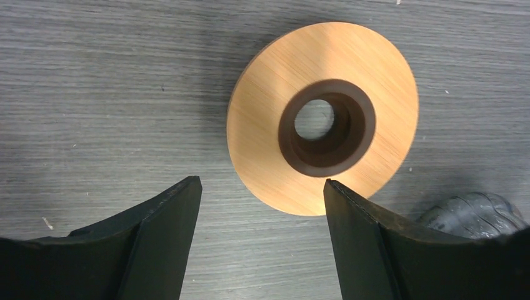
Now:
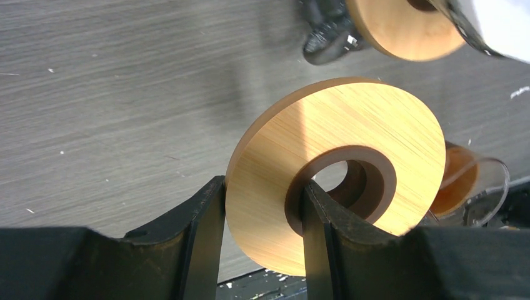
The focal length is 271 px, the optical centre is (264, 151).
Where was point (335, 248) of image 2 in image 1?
on the gripper
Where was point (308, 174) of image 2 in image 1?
on the gripper
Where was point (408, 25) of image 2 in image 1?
out of view
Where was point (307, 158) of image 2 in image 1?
moved
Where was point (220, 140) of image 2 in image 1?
out of view
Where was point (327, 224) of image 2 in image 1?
on the gripper
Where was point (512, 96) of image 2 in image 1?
out of view
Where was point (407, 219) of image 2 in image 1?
moved
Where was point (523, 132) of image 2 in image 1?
out of view
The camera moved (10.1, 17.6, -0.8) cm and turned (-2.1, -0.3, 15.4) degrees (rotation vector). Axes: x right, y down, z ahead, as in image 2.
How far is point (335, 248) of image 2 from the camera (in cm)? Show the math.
In image 1: it moves with the camera, so can't triangulate
Depth by eye ≈ 7.3 cm
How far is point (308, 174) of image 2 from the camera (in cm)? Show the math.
In image 1: it moves with the camera, so can't triangulate
Depth by eye ≈ 13.0 cm
